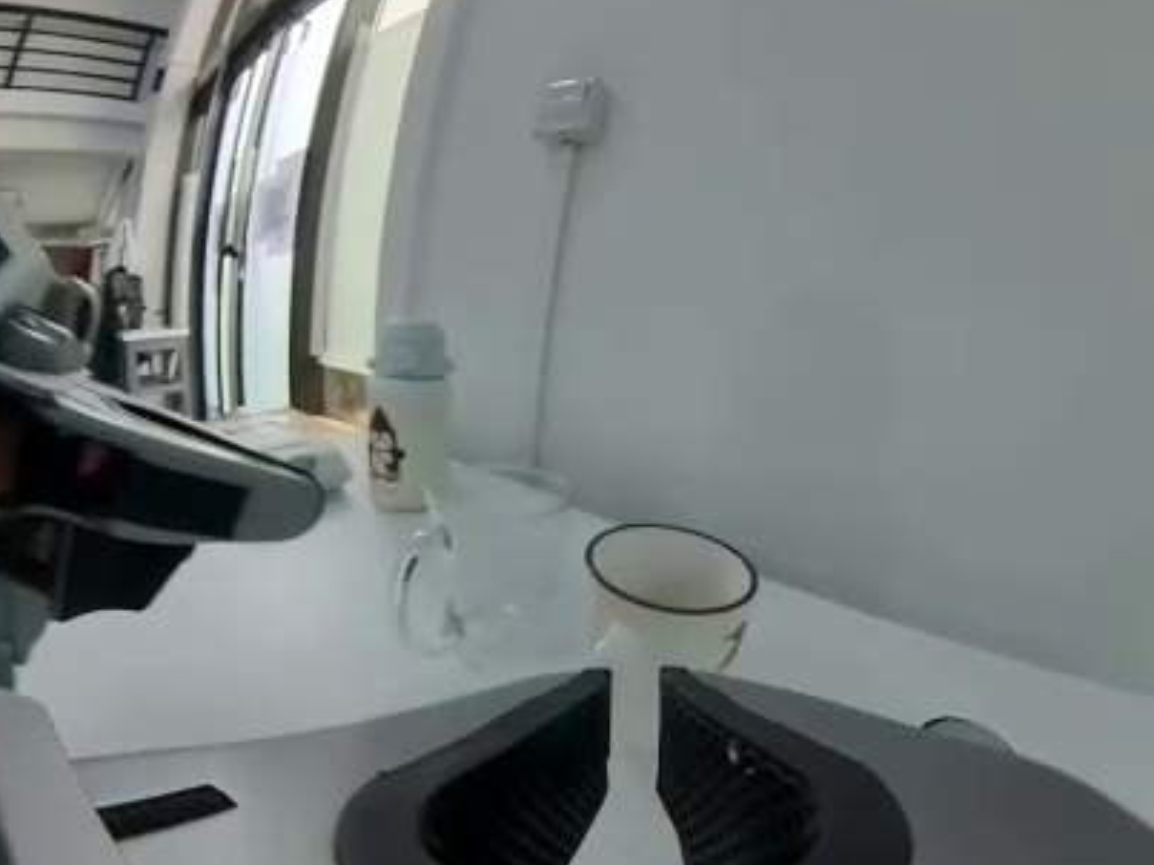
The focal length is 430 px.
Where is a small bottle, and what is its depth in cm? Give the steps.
Location: (410, 388)
Endpoints: (370, 413), (448, 413)
Apparent size = 448 − 370 = 78 px
Actual size ≈ 7.2 cm
Distance = focal length × actual size ÷ apparent size = 430 × 7.2 ÷ 78 = 39.7 cm
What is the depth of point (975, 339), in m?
0.354
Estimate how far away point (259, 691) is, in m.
0.178
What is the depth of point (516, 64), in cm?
51.0
